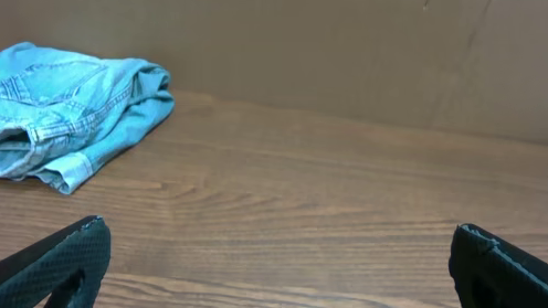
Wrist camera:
is the sky-blue garment @ <50, 124> on the gripper's right side
A. Yes
B. No
Answer: B.
how far do I still have to push forward to be even with the sky-blue garment @ <50, 124>
A. 24.6 centimetres
B. 12.4 centimetres
Answer: A.
